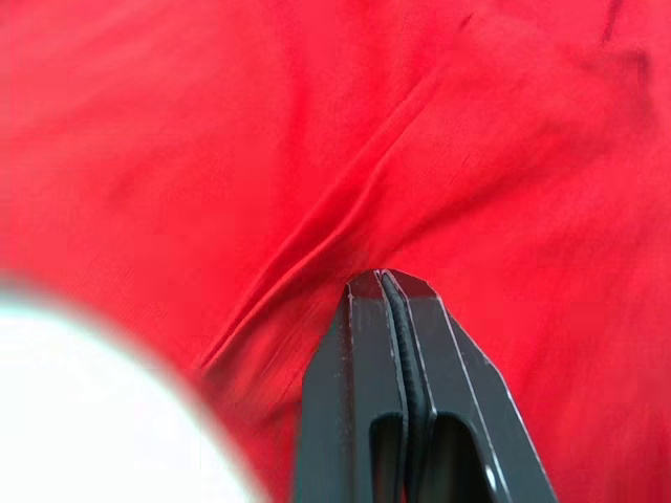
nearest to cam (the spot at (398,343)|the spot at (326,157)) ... The spot at (398,343)
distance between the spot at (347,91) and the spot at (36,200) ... 3.5 inches
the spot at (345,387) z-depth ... 2.4 inches
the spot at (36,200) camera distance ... 4.3 inches
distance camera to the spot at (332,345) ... 2.7 inches
